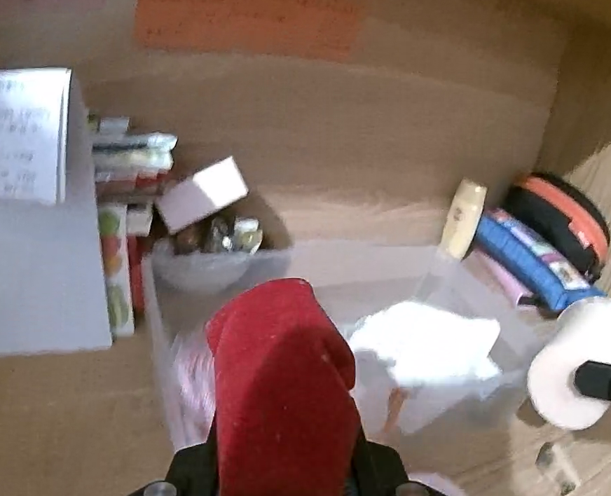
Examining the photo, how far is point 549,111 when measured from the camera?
51.8 cm

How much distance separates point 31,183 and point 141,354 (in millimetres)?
165

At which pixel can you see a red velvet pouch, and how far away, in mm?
[282, 397], 83 mm

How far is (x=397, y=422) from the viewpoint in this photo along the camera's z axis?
215 millimetres

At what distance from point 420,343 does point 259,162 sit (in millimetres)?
257

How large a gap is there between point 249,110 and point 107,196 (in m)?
0.173

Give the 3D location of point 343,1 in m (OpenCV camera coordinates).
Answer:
(0.038, -0.240, 0.368)

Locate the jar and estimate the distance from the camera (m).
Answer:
[559, 389], 0.188 m

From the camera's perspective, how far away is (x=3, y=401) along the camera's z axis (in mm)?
234

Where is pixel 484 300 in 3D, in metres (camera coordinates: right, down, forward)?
(0.145, 0.040, 0.327)

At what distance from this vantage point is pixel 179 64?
1.140 feet

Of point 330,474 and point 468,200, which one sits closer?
point 330,474

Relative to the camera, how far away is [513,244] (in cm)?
46.4

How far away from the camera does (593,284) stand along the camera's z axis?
1.496 ft

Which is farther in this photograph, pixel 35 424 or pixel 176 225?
pixel 176 225

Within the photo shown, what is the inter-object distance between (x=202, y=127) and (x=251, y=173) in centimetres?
6.9

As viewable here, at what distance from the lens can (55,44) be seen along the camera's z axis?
29.3cm

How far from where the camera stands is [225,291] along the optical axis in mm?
316
